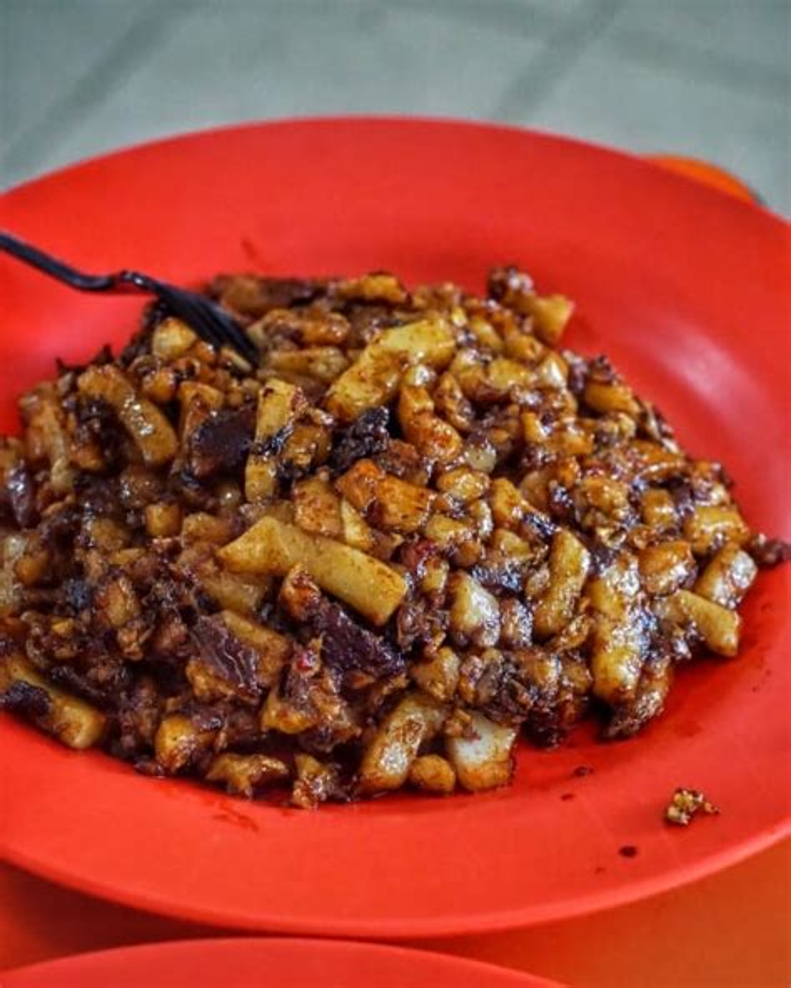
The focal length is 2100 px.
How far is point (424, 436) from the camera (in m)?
0.635
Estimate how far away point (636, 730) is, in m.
0.619
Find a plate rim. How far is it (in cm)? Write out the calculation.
Position in the image: (292, 947)
Edge pixels: (7, 972), (563, 987)
Size in the image = √((563 - 7)² + (987 - 972)²) = 556 px
Physical size ≈ 14.5 cm
Distance = focal length · physical size / size in the image = 2100 · 14.5 / 556 = 54.8 cm
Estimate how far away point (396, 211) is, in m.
0.779
